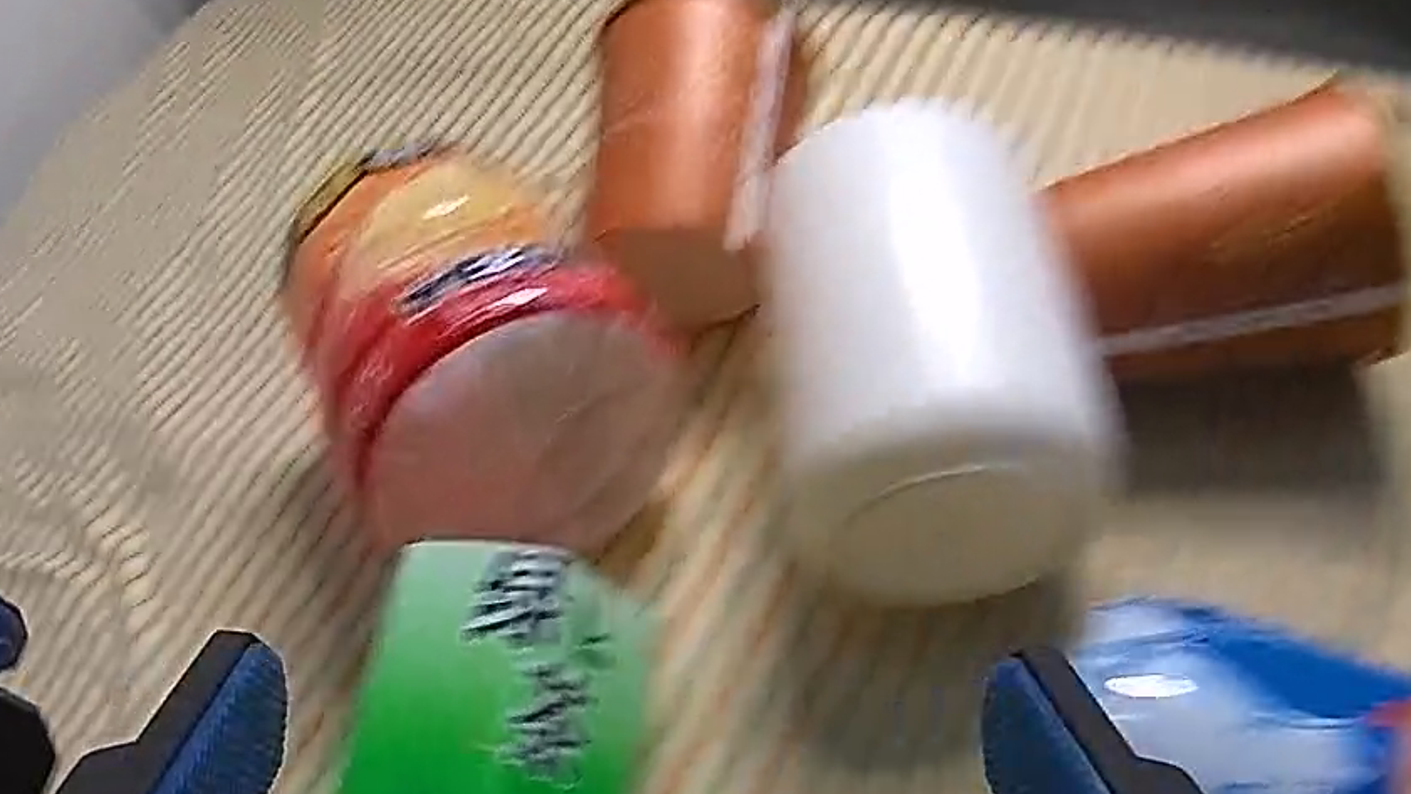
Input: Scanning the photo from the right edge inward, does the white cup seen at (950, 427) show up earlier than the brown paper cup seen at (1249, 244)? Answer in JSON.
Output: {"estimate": "no"}
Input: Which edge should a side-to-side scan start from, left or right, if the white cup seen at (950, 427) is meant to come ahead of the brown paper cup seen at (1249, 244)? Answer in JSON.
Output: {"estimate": "left"}
